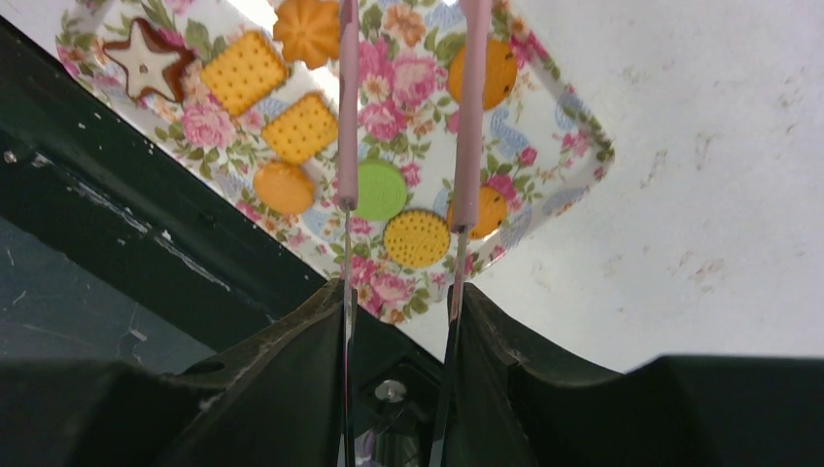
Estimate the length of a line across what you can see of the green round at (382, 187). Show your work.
True span ≈ 4.3 cm
Opposite edges: (380, 221), (384, 161)
Span in the image = √((384 − 380)² + (221 − 161)²) = 60 px
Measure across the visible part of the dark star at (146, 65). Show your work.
True span ≈ 4.2 cm
Opposite edges: (128, 94), (164, 38)
Span in the image = √((164 − 128)² + (94 − 38)²) = 67 px
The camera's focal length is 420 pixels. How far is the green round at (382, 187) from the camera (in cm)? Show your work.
Depth = focal length × true span ÷ span in the image = 420 × 4.3 ÷ 60 = 30.1 cm
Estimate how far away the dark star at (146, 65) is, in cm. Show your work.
Depth = focal length × true span ÷ span in the image = 420 × 4.2 ÷ 67 = 26.3 cm
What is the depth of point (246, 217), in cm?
31.8
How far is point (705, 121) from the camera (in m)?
0.276
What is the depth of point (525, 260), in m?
0.332
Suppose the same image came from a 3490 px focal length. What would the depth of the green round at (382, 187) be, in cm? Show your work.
Depth = focal length × true span ÷ span in the image = 3490 × 4.3 ÷ 60 = 250.1 cm
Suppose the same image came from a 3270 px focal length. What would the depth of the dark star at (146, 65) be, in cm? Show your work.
Depth = focal length × true span ÷ span in the image = 3270 × 4.2 ÷ 67 = 205.0 cm
